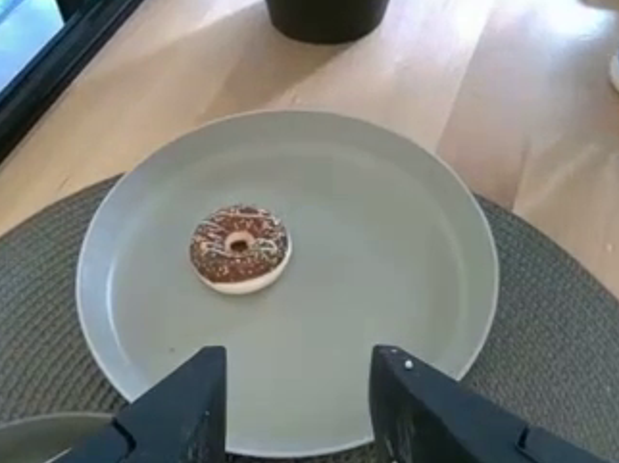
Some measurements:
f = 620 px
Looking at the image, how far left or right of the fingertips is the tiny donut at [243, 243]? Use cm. Probably 1.2 cm to the left.
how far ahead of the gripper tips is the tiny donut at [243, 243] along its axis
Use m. Approximately 0.195 m.
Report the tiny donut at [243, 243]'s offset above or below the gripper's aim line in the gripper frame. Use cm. It's 3.6 cm down in the gripper's frame.
